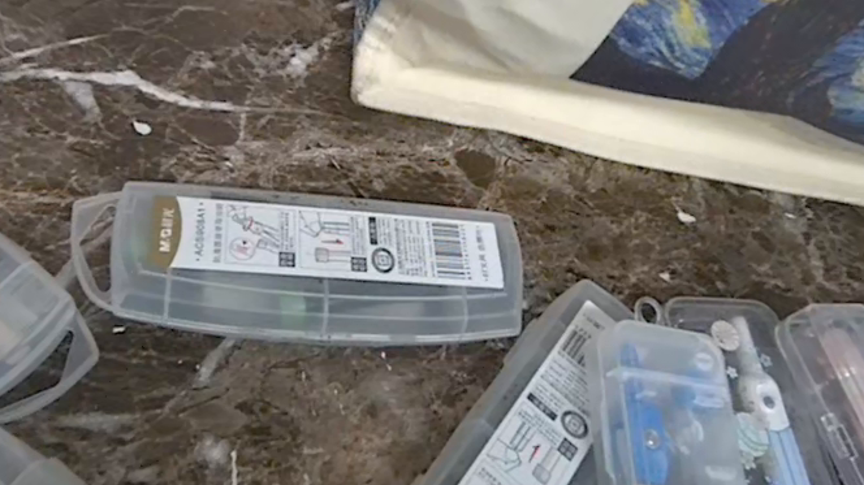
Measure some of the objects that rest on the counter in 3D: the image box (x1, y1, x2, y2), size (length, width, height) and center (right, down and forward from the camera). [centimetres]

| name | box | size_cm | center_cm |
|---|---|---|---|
| clear plastic case | [72, 182, 523, 345] | [13.4, 4.0, 1.9] | [-3.9, 1.0, 27.0] |

